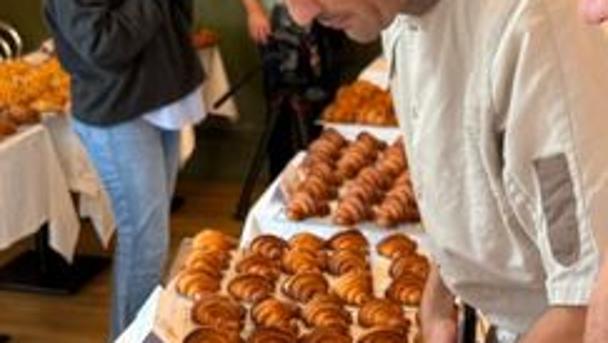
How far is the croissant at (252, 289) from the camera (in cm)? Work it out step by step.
Endpoints: (225, 287), (274, 287)
Actual size ≈ 12.9 cm
Size in the image = 274 - 225 = 49 px
Focal length ≈ 1120 px
Distance = focal length · actual size / size in the image = 1120 · 12.9 / 49 = 294.9 cm
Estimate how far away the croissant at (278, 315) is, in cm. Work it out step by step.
Endpoints: (250, 313), (300, 318)
Actual size ≈ 12.5 cm
Size in the image = √((300 - 250)² + (318 - 313)²) = 50 px
Distance = focal length · actual size / size in the image = 1120 · 12.5 / 50 = 280.0 cm
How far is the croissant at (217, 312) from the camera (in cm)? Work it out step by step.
Endpoints: (192, 309), (245, 315)
Actual size ≈ 13.2 cm
Size in the image = √((245 - 192)² + (315 - 309)²) = 53 px
Distance = focal length · actual size / size in the image = 1120 · 13.2 / 53 = 278.9 cm
